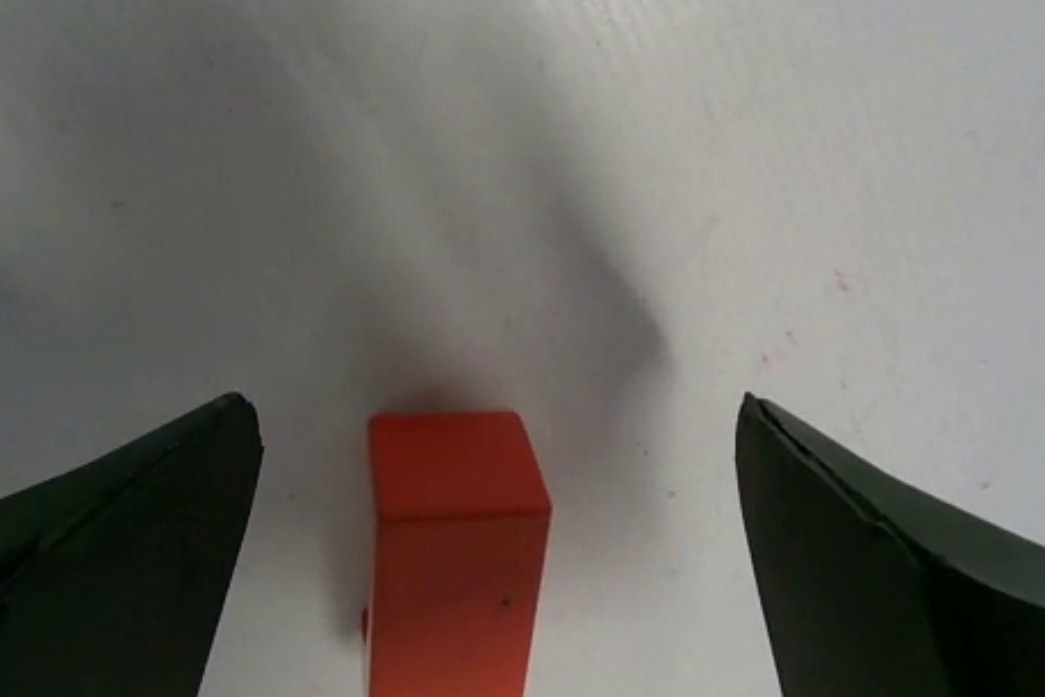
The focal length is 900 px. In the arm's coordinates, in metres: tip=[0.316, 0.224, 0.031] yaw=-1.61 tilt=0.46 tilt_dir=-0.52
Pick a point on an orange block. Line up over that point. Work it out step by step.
Orange block: pixel (465, 509)
Going straight down, the gripper lands at: (475, 353)
Gap right in the picture ≈ -0.007 m
Gap up in the picture ≈ -0.012 m
Picture right, in the arm's axes = (cos(yaw), sin(yaw)) = (cos(-1.61), sin(-1.61)) = (-0.039, -0.999)
Picture up, in the arm's axes = (-sin(yaw), cos(yaw)) = (0.999, -0.039)
Move = gap right × picture right + gap up × picture up = -0.007 × (-0.039, -0.999) + (-0.012) × (0.999, -0.039) = (-0.012, 0.007) m
Target = tip + move = (0.316, 0.224) + (-0.012, 0.007) = (0.304, 0.231) m
Length of the move = √((-0.012)² + 0.007²) = 0.014 m
Already lined up (within 0.02 m)? 0.014 < 0.02, so yes
